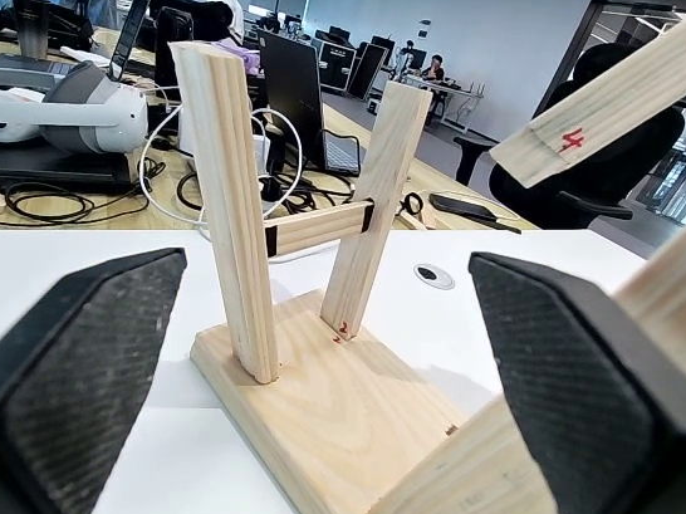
extra camera distance the surface at 308,494 compared to the surface at 148,334 = 141 millimetres
the surface at 133,302 z distance from camera = 72 millimetres
deeper object, the surface at 408,97 vs the surface at 141,317 = The surface at 408,97
the surface at 190,456 distance from viewpoint = 240 millimetres
measured distance the surface at 408,97 to the surface at 190,456 = 276 millimetres
